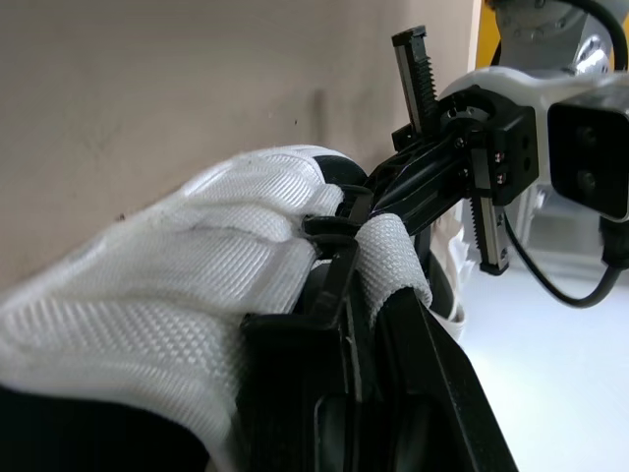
<question>What's the camera depth reading for the point at (114, 140)? Use centimetres. No need to be exact. Spell it out.</question>
<answer>nine centimetres</answer>
<question>How much distance separates the camera from the point at (410, 101)? Use centimetres. No need to be exact. Spell it out.</question>
<answer>eighteen centimetres</answer>
<question>Between the point at (89, 210) and the point at (410, 101), how far is it? Use centimetres. No need to be exact. Spell it out.</question>
<answer>fifteen centimetres</answer>
<question>Which is the more faraway one, the point at (89, 210) or the point at (160, 340)?</question>
<answer>the point at (89, 210)</answer>
<question>what is distance of the point at (199, 182) to the camera
Use centimetres. No need to be exact. Spell it out.</question>
<answer>eleven centimetres</answer>
<question>what is distance of the point at (246, 278) to the camera
Use centimetres. No need to be exact. Spell it out.</question>
<answer>seven centimetres</answer>
<question>What's the camera depth reading for the point at (271, 193)? Use centimetres. No need to be exact. Spell it out.</question>
<answer>ten centimetres</answer>
